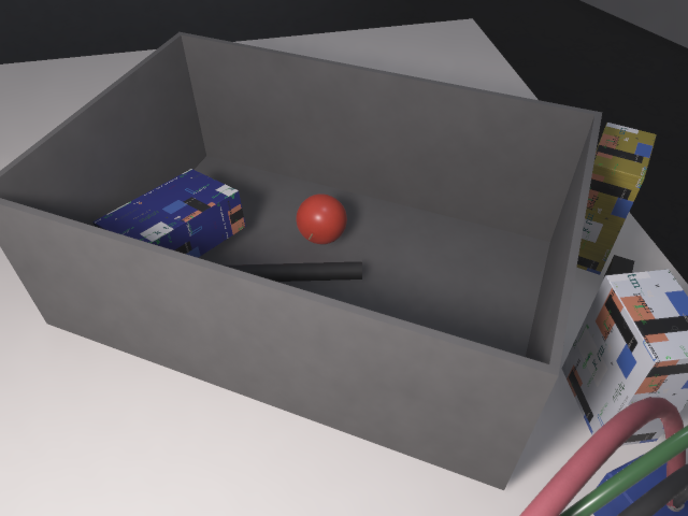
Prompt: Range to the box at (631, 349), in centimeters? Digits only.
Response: 56.2

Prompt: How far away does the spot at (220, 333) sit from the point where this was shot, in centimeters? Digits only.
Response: 61.3

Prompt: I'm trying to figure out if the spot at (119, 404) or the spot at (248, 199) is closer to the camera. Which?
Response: spot at (119, 404)

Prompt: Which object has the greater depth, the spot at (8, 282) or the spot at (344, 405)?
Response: spot at (8, 282)

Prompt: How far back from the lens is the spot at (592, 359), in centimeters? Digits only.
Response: 63.9

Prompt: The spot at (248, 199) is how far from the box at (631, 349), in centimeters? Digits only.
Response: 59.7

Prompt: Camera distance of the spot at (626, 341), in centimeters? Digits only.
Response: 57.0

